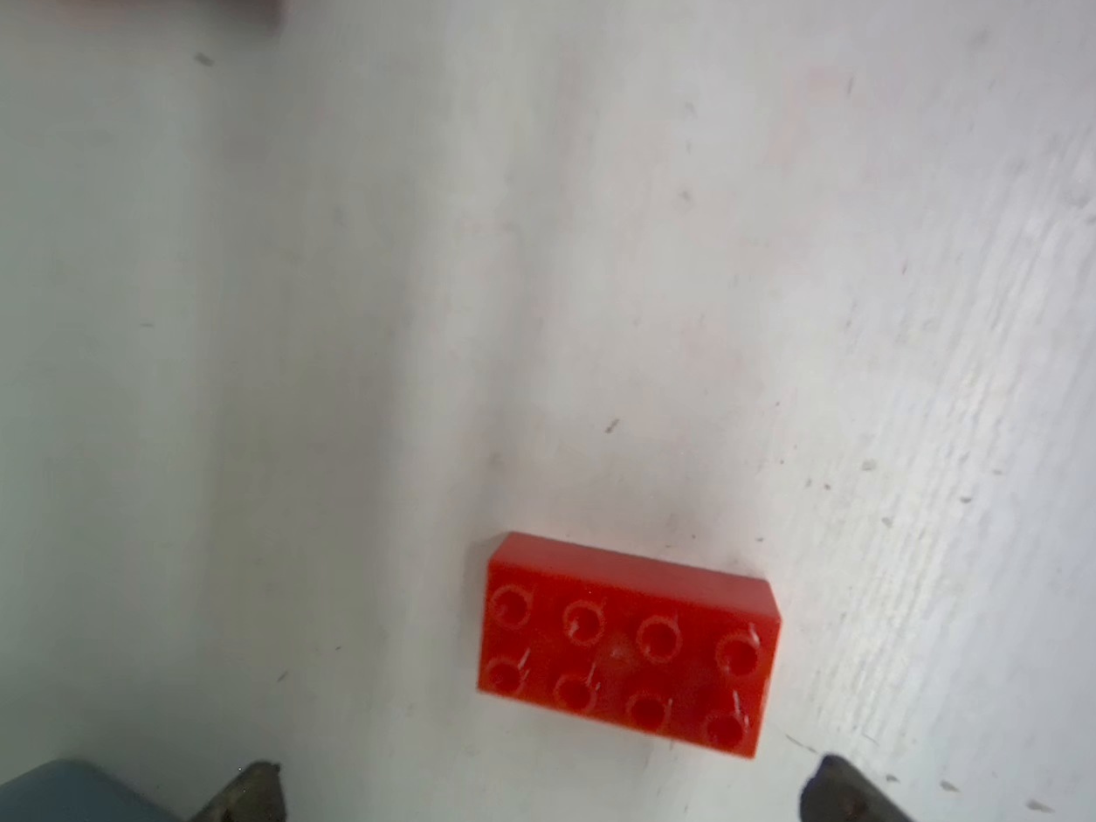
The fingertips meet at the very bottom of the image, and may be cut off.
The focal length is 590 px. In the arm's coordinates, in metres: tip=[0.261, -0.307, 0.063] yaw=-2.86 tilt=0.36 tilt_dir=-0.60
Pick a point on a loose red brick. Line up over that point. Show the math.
Loose red brick: pixel (629, 643)
Spot straight below the gripper: (588, 668)
Gap right in the picture: about 0.009 m
Gap up in the picture: about 0.007 m
Picture right, in the arm's axes = (cos(yaw), sin(yaw)) = (cos(-2.86), sin(-2.86)) = (-0.961, -0.278)
Picture up, in the arm's axes = (-sin(yaw), cos(yaw)) = (0.278, -0.961)
Move = gap right * picture right + gap up * picture up = 0.009 * (-0.961, -0.278) + 0.007 * (0.278, -0.961) = (-0.007, -0.009) m
New position = tip + move = (0.261, -0.307) + (-0.007, -0.009) = (0.254, -0.316) m
Length of the move = sqrt((-0.007)^2 + (-0.009)^2) = 0.011 m
Lined up before the move (within 0.02 m)? 0.011 < 0.02, so yes
